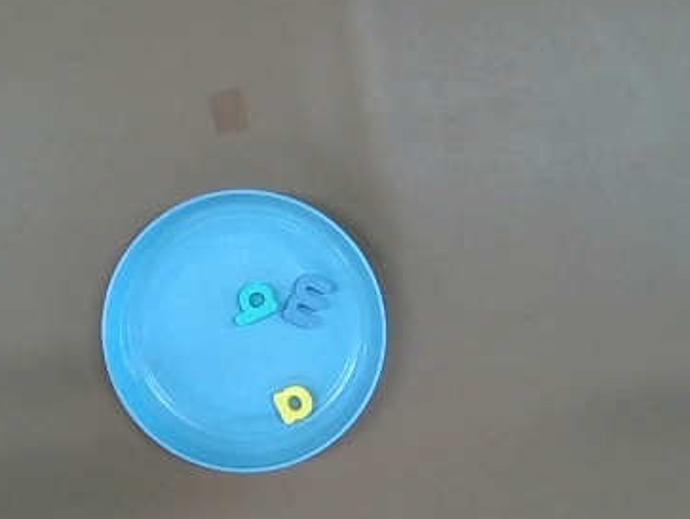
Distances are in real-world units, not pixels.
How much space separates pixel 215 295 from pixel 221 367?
5.3 cm

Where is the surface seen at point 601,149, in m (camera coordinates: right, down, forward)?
(0.181, -0.078, 0.539)

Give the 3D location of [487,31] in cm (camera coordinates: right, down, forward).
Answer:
(9.9, -16.1, 53.0)

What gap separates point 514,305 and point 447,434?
10.6 centimetres

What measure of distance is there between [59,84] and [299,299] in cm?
23.0

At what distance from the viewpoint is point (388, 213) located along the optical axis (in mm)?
533

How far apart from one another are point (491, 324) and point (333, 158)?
0.17 m

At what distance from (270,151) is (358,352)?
0.514 feet

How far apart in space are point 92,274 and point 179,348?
0.274 ft

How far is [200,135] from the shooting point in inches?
20.56

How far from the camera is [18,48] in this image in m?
0.51

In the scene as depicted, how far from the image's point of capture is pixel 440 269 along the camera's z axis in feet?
1.76

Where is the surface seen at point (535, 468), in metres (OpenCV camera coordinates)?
(0.139, 0.154, 0.550)

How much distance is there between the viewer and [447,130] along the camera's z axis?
0.53 metres

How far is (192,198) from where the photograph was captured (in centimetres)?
52.4

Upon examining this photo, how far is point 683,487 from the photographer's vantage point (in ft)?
1.83

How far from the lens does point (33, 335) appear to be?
1.716 ft

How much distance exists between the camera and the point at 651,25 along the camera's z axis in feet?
1.76
